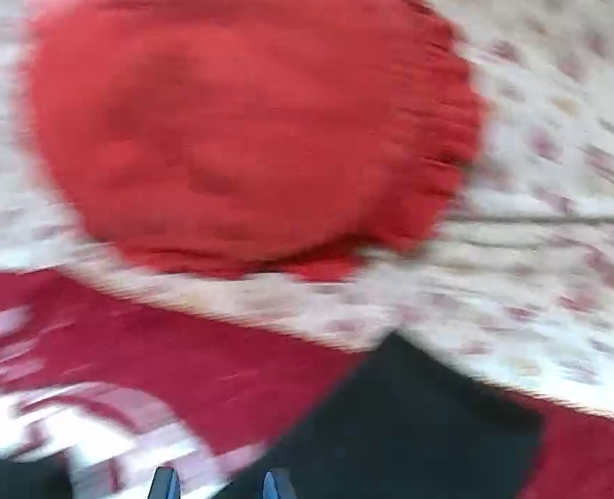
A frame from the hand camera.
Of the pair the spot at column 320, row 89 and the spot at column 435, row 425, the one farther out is the spot at column 320, row 89.
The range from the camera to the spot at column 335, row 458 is 19 cm.
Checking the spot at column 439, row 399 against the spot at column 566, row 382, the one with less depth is the spot at column 439, row 399.
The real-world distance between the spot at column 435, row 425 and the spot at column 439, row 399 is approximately 2 cm.
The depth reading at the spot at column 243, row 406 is 22 cm.
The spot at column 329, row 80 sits 30 cm from the camera.
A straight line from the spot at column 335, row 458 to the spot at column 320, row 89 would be 24 cm long.
